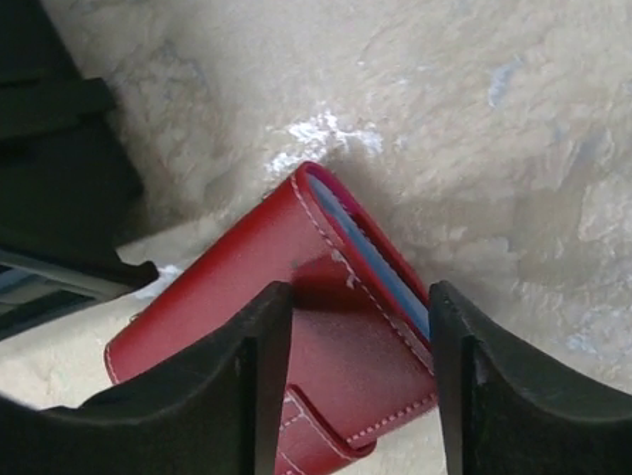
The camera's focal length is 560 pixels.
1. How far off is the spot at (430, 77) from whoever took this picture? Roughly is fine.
About 14 cm.
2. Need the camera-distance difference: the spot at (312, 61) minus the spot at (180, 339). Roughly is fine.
About -3 cm.
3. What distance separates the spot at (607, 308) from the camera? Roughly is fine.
About 14 cm.
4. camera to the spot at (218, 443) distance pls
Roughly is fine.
About 7 cm.
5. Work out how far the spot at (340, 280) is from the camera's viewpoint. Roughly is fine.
About 15 cm.
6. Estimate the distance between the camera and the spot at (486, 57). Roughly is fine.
About 13 cm.
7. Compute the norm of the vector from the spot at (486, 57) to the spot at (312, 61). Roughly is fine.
About 5 cm.
